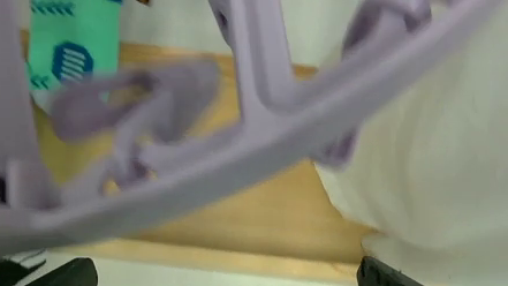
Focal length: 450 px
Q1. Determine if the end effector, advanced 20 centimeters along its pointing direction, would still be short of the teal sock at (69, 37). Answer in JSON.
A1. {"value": true}

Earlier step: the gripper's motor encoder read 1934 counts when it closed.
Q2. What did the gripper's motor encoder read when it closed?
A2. The encoder read 1934 counts when the gripper closed.

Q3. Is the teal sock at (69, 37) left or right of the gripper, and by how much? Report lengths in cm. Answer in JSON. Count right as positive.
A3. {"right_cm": -16.3}

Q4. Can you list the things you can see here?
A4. I can see a pale purple hanger with clips, a teal patterned sock-like item, a tan wooden surface and some white fabric.

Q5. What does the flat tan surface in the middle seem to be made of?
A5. Wood

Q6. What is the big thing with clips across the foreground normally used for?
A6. Hanging laundry to dry

